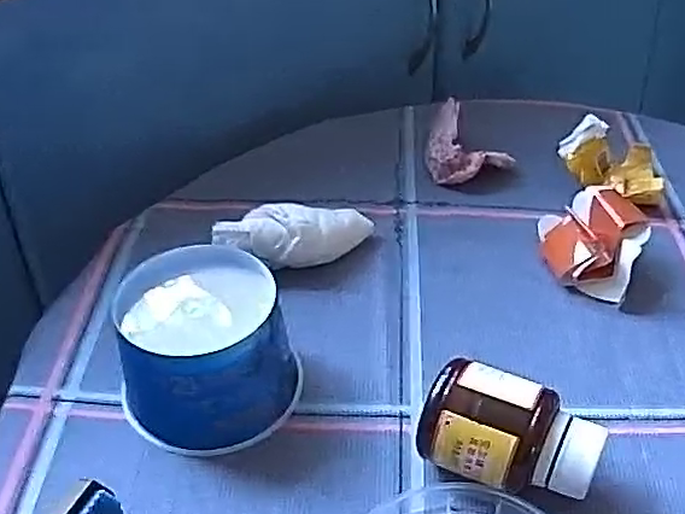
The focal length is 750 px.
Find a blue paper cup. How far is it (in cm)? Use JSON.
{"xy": [214, 374], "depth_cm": 28.1}
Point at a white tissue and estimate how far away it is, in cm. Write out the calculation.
Pixel: (281, 233)
Edge pixels: (211, 235), (370, 235)
Apparent size = 370 - 211 = 159 px
Actual size ≈ 8.7 cm
Depth = focal length * actual size / apparent size = 750 * 8.7 / 159 = 41.0 cm
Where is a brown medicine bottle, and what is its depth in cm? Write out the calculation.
Pixel: (495, 428)
Edge pixels: (424, 402), (597, 465)
Apparent size = sqrt((597 - 424)^2 + (465 - 402)^2) = 184 px
Actual size ≈ 7.0 cm
Depth = focal length * actual size / apparent size = 750 * 7.0 / 184 = 28.5 cm
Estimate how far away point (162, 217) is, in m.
0.425
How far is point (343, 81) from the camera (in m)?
0.561
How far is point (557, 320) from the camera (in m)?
0.377
